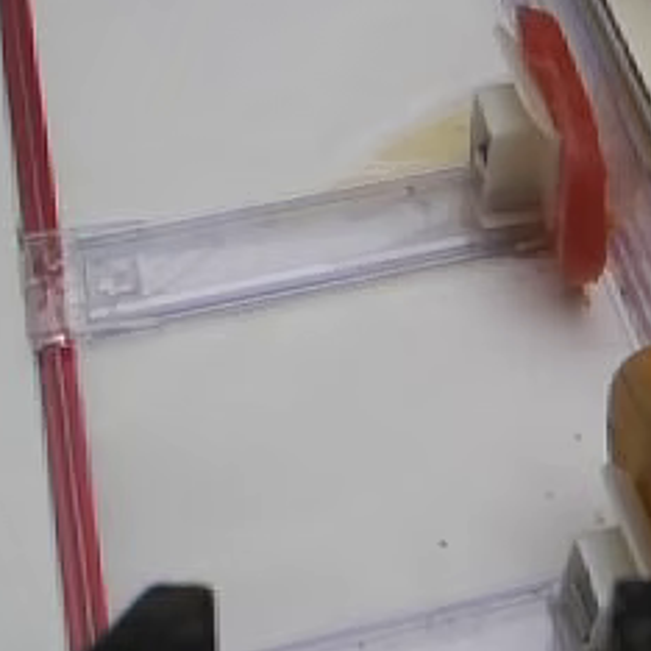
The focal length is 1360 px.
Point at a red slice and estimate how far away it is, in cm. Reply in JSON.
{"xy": [580, 212], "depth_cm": 35.5}
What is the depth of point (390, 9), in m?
0.459
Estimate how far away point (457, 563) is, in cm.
35.0
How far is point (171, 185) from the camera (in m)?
0.420
